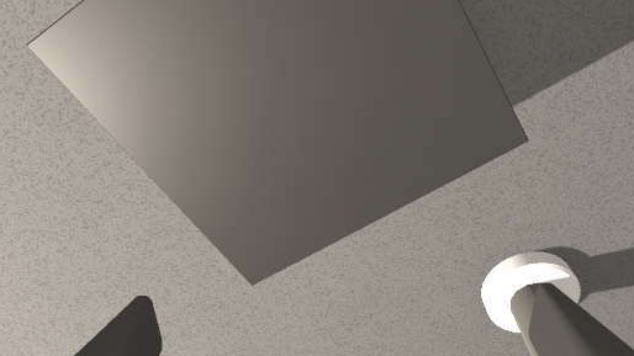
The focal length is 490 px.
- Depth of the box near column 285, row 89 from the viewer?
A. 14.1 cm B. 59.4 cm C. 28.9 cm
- C
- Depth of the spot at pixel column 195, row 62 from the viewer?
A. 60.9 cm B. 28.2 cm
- B
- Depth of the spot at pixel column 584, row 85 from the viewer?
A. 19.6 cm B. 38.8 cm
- B
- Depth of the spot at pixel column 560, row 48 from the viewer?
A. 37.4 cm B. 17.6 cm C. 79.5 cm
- A
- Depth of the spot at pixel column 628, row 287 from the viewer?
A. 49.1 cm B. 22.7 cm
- A
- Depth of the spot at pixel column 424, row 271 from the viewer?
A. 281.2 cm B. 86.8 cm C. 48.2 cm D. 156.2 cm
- C
